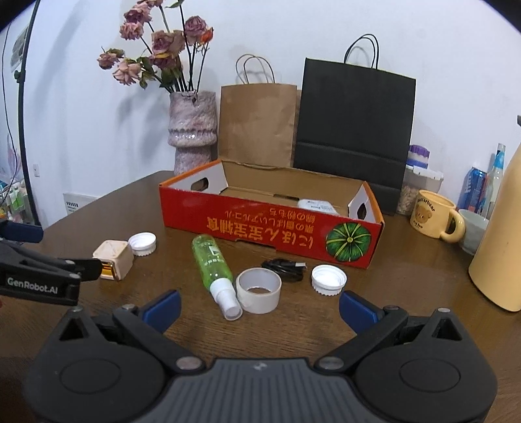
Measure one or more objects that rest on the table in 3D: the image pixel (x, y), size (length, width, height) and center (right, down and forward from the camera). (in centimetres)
- white plastic cap: [222, 291], [3.9, 2.1, 2.8], [-3.4, 8.8, 22.2] cm
- white tape roll: [267, 279], [4.5, 4.3, 2.7], [-0.2, 8.3, 24.1] cm

